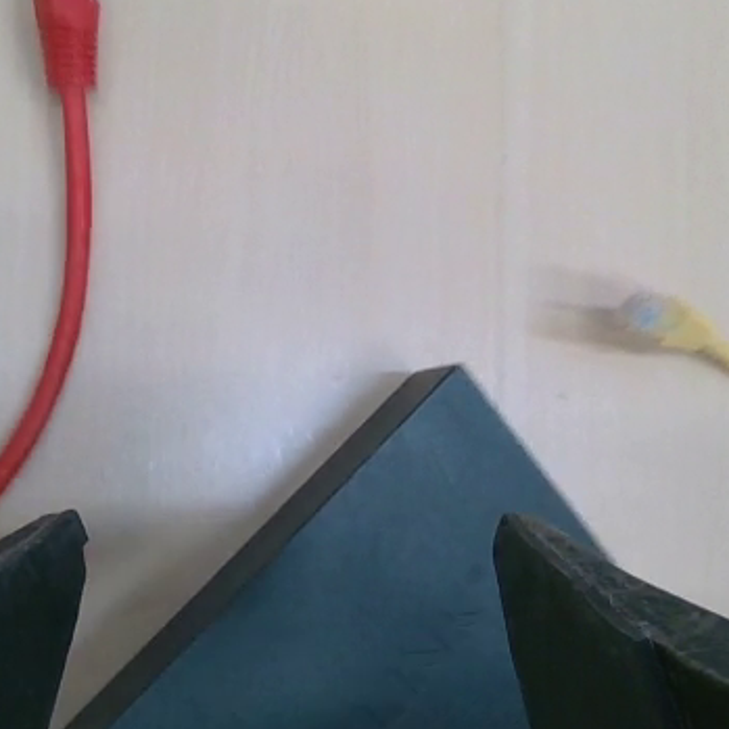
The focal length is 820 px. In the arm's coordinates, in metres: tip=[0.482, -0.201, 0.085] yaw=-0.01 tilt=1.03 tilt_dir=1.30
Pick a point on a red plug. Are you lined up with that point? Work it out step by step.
Red plug: at (67, 5)
Where the gripper would land if lowered straight down: (200, 524)
Offset right in the picture ~ -0.037 m
Offset up in the picture ~ 0.120 m
Picture right, in the arm's axes = (cos(yaw), sin(yaw)) = (cos(-0.01), sin(-0.01)) = (1.000, -0.010)
Picture up, in the arm's axes = (-sin(yaw), cos(yaw)) = (0.010, 1.000)
Move = offset right * picture right + offset up * picture up = -0.037 * (1.000, -0.010) + 0.120 * (0.010, 1.000) = (-0.036, 0.120) m
Target = tip + move = (0.482, -0.201) + (-0.036, 0.120) = (0.446, -0.081) m
Length of the move = sqrt((-0.036)**2 + 0.120**2) = 0.125 m
Lined up (within 0.02 m)? 0.125 >= 0.02, so no
